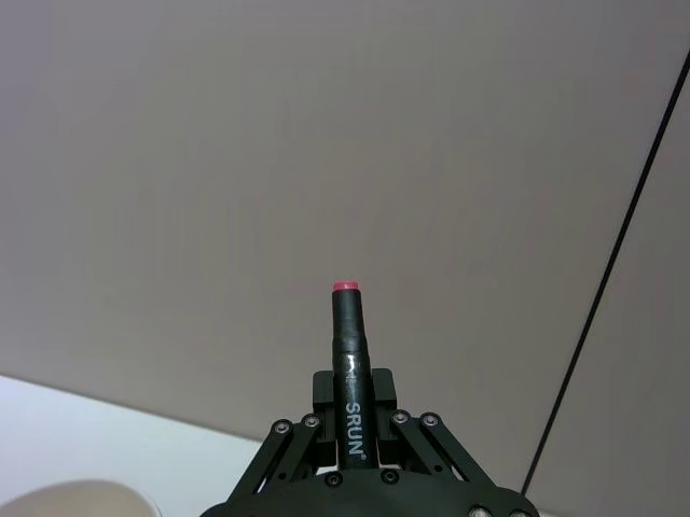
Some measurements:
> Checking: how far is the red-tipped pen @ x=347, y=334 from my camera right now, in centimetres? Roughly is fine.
16
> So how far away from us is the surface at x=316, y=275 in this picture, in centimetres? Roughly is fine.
33
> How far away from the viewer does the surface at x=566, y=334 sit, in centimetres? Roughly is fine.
31
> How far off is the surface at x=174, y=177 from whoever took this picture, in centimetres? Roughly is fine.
32
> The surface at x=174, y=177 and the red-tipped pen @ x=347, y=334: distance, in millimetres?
229
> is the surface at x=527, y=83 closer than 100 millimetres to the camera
no
